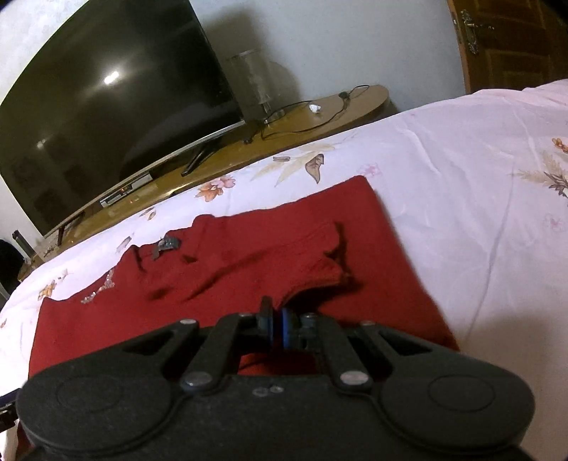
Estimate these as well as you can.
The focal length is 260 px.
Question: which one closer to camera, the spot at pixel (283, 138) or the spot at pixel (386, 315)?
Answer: the spot at pixel (386, 315)

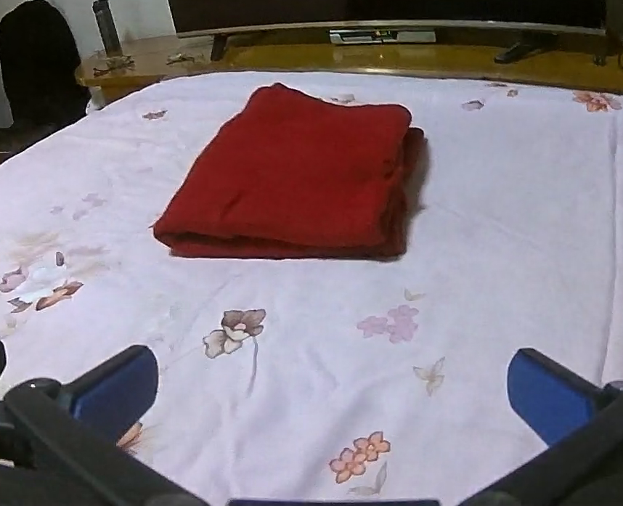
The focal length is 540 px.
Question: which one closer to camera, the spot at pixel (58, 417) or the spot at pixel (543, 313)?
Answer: the spot at pixel (58, 417)

